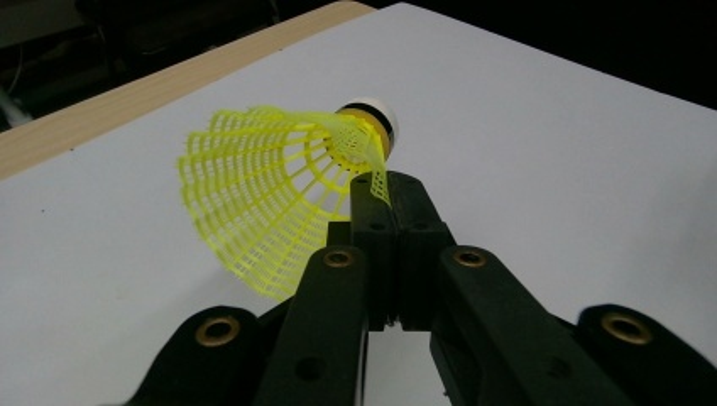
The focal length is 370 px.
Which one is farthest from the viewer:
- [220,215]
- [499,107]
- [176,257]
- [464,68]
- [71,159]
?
[464,68]

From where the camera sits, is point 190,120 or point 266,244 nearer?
point 266,244

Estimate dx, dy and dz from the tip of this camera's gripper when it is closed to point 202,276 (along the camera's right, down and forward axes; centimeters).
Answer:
(-9.6, 3.9, 9.1)

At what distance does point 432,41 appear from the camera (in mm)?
389

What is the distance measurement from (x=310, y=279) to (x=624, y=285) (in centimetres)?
21.3

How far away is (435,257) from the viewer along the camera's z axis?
80mm

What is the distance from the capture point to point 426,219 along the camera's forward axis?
85mm

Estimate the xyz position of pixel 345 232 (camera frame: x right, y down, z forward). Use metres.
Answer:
(-0.003, 0.008, 0.099)

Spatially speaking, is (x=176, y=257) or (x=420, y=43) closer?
(x=176, y=257)

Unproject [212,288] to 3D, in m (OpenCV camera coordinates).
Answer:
(-0.079, 0.046, 0.198)

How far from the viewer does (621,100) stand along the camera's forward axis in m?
0.327

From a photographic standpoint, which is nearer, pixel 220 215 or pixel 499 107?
pixel 220 215

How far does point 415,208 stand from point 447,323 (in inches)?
1.11

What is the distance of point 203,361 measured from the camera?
2.06 inches

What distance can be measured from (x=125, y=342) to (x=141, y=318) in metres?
0.012

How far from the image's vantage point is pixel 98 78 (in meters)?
1.449

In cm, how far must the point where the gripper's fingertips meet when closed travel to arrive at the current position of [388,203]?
1.4

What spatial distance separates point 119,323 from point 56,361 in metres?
0.028

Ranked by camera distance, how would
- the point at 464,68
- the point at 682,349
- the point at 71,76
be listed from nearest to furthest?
the point at 682,349 → the point at 464,68 → the point at 71,76

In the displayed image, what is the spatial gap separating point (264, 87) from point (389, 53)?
0.434 ft

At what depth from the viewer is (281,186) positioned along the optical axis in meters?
0.145

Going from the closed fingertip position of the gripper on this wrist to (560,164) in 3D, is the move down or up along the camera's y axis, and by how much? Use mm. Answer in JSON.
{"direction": "up", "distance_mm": 30}

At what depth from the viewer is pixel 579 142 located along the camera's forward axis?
0.286 m

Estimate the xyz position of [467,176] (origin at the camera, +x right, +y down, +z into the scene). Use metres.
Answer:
(0.077, -0.018, 0.259)

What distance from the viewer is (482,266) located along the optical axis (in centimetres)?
7.1

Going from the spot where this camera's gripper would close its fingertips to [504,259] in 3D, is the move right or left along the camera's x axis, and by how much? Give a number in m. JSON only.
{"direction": "right", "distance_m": 0.076}

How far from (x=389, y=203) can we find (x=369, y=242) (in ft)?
0.064
